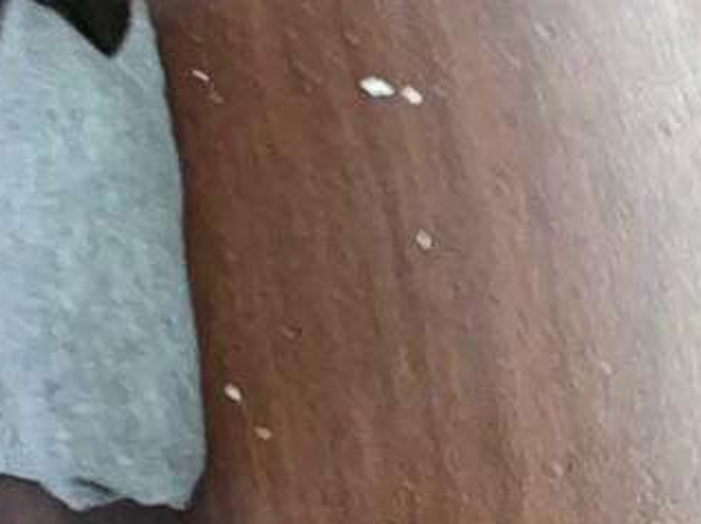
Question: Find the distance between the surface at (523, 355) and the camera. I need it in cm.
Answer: 12.9 cm

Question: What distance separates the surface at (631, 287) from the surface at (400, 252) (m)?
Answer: 0.043 m

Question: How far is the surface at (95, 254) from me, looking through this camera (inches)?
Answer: 4.3 in

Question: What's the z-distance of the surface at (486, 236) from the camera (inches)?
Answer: 5.3 in

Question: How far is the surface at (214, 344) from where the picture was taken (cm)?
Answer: 14.2 cm

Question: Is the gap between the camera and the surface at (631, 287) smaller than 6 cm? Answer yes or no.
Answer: No

